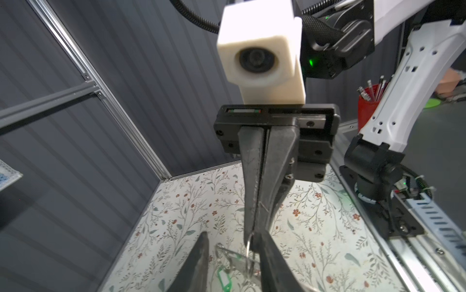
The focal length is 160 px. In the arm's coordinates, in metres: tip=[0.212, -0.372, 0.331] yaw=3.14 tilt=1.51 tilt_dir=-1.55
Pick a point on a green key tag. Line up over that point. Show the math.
Green key tag: pixel (223, 277)
Where the gripper would land: below the picture
Error right in the picture ≈ -0.147 m
Error up in the picture ≈ 0.127 m
Picture right, in the arm's axes = (cos(yaw), sin(yaw)) = (cos(3.14), sin(3.14)) = (-1.000, 0.002)
Picture up, in the arm's axes = (-sin(yaw), cos(yaw)) = (-0.002, -1.000)
Move = error right × picture right + error up × picture up = -0.147 × (-1.000, 0.002) + 0.127 × (-0.002, -1.000) = (0.147, -0.127) m
New position = tip + move = (0.212, -0.372) + (0.147, -0.127) = (0.359, -0.499) m
Length of the move = √(0.147² + (-0.127)²) = 0.194 m
Lined up already (within 0.02 m)? 0.194 ≥ 0.02, so no
